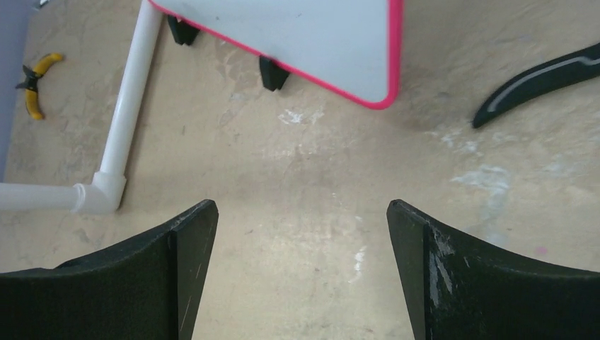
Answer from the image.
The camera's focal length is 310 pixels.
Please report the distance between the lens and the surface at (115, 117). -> 36.2cm
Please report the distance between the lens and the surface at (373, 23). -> 15.7cm
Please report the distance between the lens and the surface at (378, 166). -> 23.0cm
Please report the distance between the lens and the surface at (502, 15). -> 20.5cm
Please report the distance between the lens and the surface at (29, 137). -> 52.9cm
